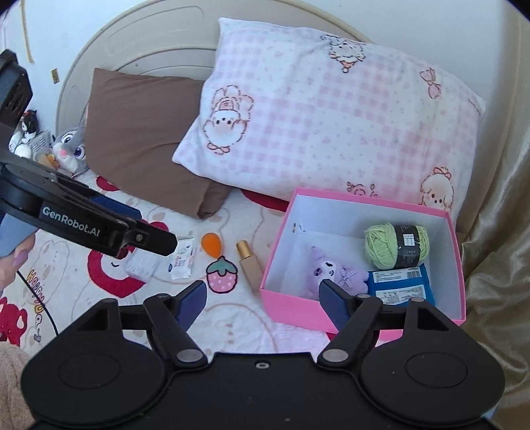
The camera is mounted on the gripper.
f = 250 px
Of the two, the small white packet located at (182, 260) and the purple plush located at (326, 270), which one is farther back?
small white packet
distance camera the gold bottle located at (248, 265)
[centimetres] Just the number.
43.3
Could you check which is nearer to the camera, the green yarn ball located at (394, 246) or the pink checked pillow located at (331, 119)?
green yarn ball
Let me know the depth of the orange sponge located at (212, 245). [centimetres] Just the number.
47.1
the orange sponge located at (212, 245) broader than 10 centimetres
No
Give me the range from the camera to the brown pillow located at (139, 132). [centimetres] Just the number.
57.1
